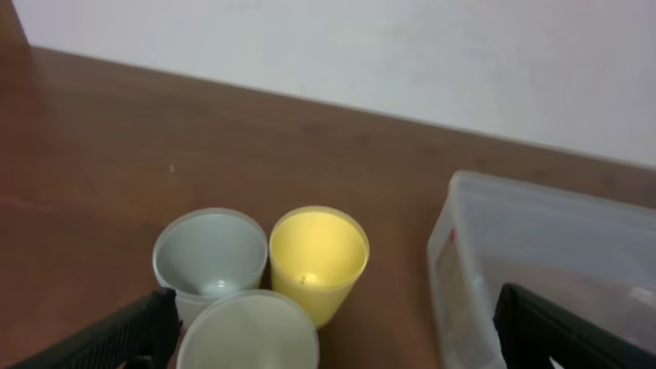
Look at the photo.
Q1. Splitting the image with a vertical line between the grey cup @ 210,251 and the yellow cup @ 319,251, is the yellow cup @ 319,251 in the right or left part?
A1. right

Q2. Switching this landscape shot to portrait by rotating it 90 degrees to the right, is the yellow cup @ 319,251 below or above the grey cup @ 210,251?
A2. below

Q3. If a horizontal line swept down the image from its top edge, which would it touch first, the yellow cup @ 319,251 or the pale cup @ 248,330?
A3. the yellow cup

